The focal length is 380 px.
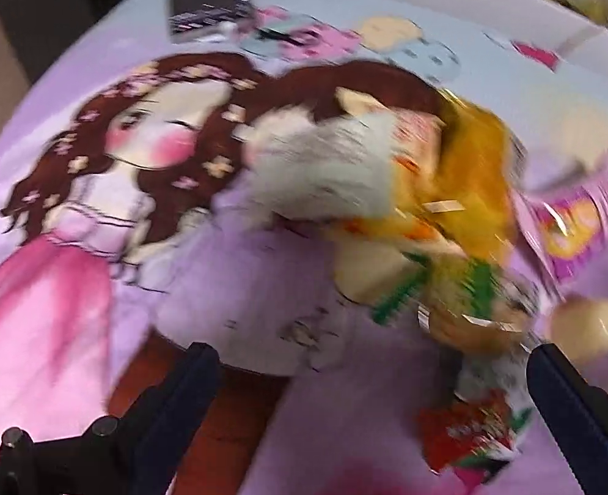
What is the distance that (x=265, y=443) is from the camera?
16.0 centimetres

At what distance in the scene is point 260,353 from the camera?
0.179 meters

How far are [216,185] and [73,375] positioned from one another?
0.138 m

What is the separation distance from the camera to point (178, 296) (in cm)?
19.1

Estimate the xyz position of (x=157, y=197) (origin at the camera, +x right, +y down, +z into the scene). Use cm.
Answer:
(-9.0, -2.9, 21.5)

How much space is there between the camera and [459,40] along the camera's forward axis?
286 millimetres

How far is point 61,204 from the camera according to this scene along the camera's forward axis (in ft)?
0.701

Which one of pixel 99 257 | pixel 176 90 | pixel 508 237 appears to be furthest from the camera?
pixel 176 90

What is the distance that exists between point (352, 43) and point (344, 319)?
22.6 centimetres

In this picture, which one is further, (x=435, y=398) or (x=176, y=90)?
(x=176, y=90)

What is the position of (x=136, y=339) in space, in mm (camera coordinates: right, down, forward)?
(-90, 48, 181)

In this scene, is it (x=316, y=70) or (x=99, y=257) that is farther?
(x=316, y=70)

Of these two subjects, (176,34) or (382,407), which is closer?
(382,407)

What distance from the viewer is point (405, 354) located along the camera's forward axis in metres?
0.175

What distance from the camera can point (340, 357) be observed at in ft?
0.580

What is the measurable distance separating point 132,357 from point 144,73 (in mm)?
212

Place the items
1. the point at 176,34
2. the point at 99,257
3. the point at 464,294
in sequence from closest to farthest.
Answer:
the point at 464,294 → the point at 99,257 → the point at 176,34

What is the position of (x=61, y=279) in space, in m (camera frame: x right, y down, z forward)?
(-0.148, 0.019, 0.192)

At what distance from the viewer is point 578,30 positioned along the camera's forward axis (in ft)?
0.939

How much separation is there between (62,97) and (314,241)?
0.254 meters

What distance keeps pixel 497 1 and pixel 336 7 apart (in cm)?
18.1

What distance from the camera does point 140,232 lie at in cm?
20.8

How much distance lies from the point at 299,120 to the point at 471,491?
235mm
